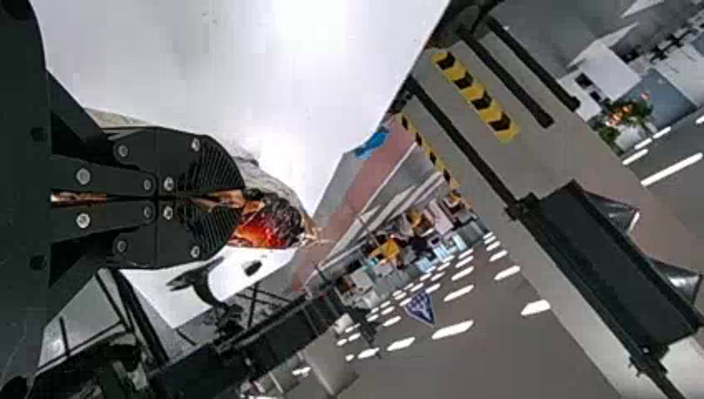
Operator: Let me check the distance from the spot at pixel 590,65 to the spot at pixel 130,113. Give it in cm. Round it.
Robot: 729 cm or so.
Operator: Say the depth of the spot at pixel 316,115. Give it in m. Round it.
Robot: Depth: 0.59 m.
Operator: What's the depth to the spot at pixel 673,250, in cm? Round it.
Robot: It's 221 cm away.
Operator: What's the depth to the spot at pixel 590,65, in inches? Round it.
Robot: Somewhere near 234 in.
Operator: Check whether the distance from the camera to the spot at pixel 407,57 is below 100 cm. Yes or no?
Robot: Yes
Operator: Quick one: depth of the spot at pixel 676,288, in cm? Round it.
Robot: Maybe 141 cm.
